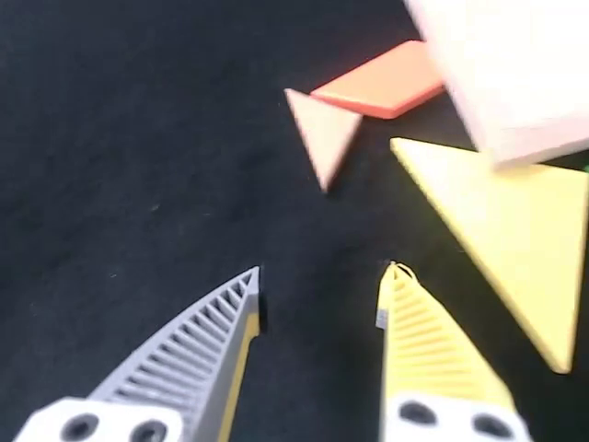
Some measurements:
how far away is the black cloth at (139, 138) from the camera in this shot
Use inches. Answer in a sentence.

Relative to the camera, the black cloth at (139, 138) sits at a depth of 7.5 in.

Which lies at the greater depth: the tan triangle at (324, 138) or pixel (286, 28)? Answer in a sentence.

Comparing the tan triangle at (324, 138) with pixel (286, 28), the object at greater depth is pixel (286, 28).

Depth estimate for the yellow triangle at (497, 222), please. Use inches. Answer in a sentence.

The camera is separated from the yellow triangle at (497, 222) by 5.9 in.

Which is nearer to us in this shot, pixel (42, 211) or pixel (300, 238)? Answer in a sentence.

In this photo, of pixel (42, 211) and pixel (300, 238), the one closer to the camera is pixel (300, 238).

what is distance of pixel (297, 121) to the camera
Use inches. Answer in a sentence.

From the lens, pixel (297, 121) is about 6.8 in away.

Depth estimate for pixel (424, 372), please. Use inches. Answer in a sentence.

The camera is separated from pixel (424, 372) by 3.5 in.

